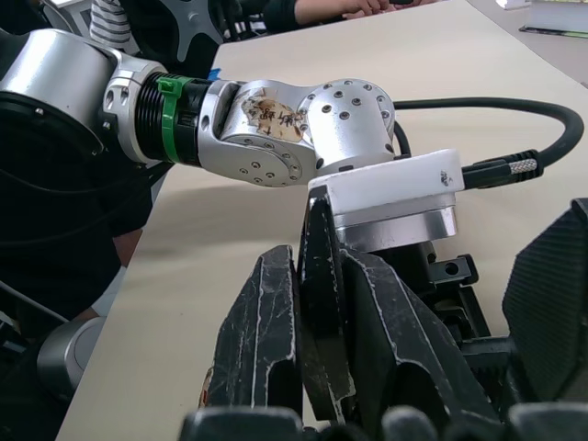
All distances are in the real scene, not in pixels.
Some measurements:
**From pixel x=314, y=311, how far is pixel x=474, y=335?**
0.087 m

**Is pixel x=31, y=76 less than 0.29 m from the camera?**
Yes

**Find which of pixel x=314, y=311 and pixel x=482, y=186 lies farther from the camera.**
Pixel x=482, y=186

